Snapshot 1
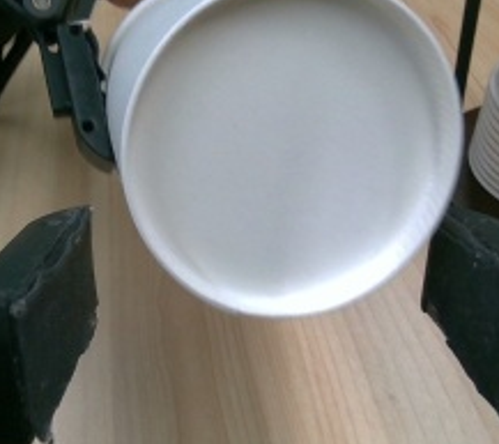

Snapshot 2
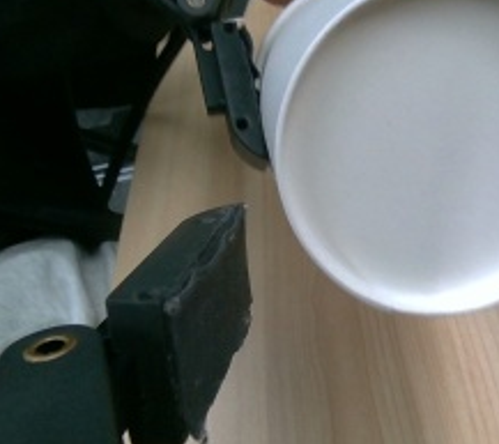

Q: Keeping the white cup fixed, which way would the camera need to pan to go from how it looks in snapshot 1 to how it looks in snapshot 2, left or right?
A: left
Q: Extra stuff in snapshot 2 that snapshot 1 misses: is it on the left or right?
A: left
